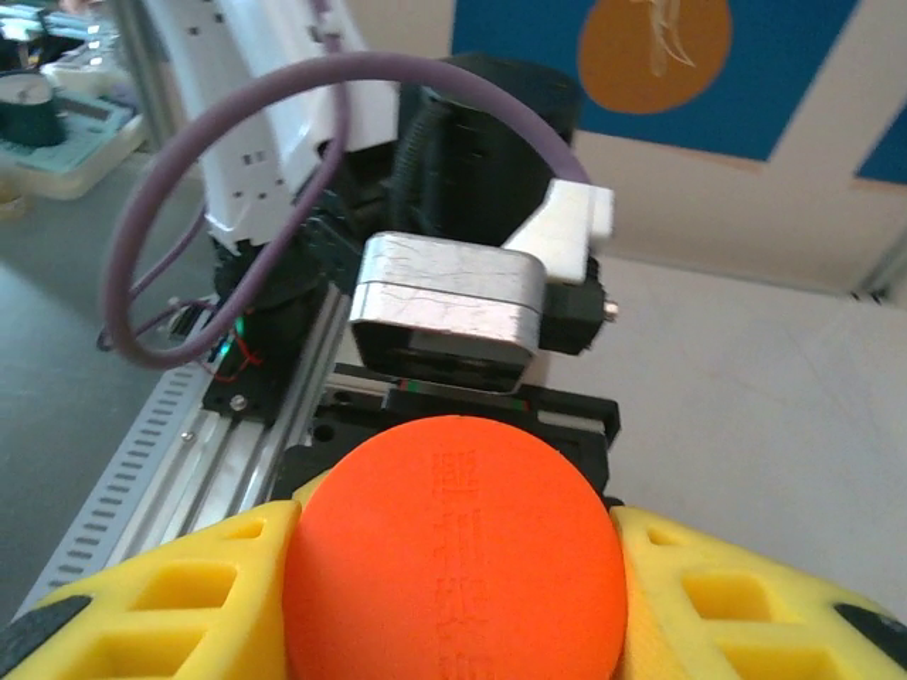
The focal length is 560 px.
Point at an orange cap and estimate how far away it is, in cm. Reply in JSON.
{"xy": [455, 553], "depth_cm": 7.3}
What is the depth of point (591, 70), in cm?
63.9
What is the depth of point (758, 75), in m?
0.62
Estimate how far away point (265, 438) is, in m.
0.50
